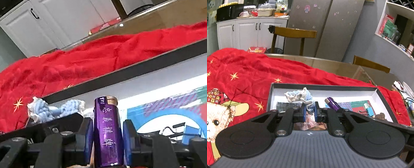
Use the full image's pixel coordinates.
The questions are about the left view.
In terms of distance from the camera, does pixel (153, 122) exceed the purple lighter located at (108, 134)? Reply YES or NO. YES.
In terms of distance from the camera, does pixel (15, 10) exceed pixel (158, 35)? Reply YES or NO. YES.
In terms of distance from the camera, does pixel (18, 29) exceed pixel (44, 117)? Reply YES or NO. YES.
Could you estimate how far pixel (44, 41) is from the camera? 199.3 cm.
